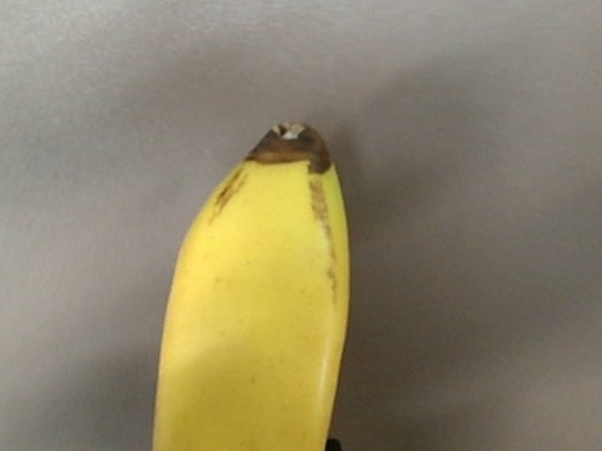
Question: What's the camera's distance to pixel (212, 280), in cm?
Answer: 11.2 cm.

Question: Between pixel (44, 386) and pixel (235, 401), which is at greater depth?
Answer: Pixel (44, 386).

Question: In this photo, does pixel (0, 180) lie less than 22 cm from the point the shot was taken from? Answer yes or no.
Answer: Yes.

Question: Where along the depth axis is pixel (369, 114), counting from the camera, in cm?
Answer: 15.0 cm.

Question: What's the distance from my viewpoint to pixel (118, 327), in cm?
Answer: 16.3 cm.

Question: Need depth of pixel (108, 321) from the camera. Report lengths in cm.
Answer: 16.2 cm.

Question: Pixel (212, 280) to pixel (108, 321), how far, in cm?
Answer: 6.2 cm.

